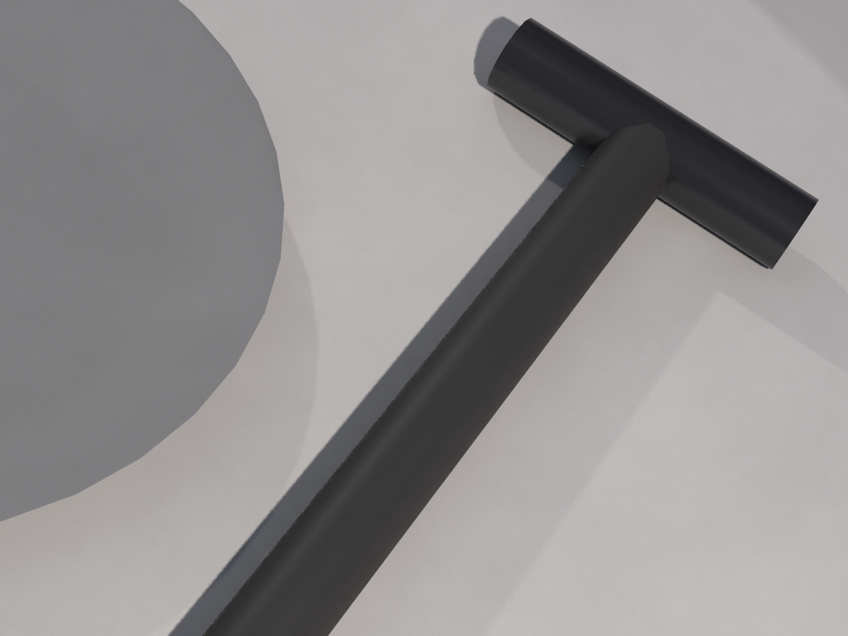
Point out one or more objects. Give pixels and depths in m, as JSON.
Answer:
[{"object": "hammer", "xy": [513, 317], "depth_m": 0.485}]

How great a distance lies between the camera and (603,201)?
1.699 ft

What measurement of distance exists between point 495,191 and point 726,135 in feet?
0.302

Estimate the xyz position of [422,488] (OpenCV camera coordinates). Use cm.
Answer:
(0.0, 4.5, 45.3)

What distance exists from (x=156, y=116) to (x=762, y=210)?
19.0 centimetres

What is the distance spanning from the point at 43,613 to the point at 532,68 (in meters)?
0.233

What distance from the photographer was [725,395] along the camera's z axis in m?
0.520

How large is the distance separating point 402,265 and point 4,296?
119 mm

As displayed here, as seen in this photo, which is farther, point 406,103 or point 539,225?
point 406,103

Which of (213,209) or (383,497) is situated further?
(213,209)

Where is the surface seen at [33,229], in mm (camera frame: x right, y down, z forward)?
(-112, -25, 490)

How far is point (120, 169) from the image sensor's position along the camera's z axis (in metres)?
0.507

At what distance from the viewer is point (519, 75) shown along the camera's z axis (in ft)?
1.798

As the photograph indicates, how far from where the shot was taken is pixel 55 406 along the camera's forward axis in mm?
452

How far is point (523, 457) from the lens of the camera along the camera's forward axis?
490mm

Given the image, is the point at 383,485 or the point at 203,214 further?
the point at 203,214

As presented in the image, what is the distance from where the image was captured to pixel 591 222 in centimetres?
51.2

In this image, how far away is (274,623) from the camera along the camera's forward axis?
41.6cm
